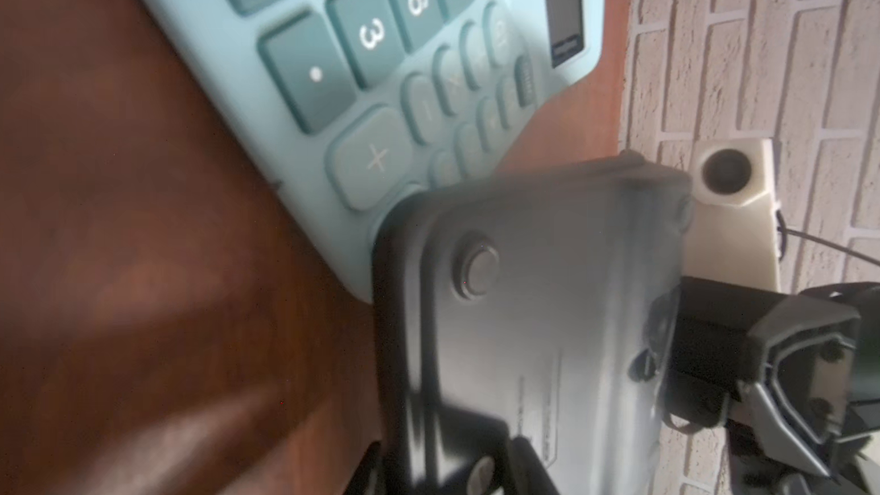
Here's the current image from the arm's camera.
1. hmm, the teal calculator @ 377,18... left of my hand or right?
It's left for the teal calculator @ 377,18.
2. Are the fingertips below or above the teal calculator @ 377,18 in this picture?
The fingertips appear below the teal calculator @ 377,18 in the picture.
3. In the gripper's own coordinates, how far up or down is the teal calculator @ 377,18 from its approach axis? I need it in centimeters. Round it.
Move the gripper 9 cm up.
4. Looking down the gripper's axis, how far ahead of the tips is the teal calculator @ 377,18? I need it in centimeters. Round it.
Approximately 3 cm.
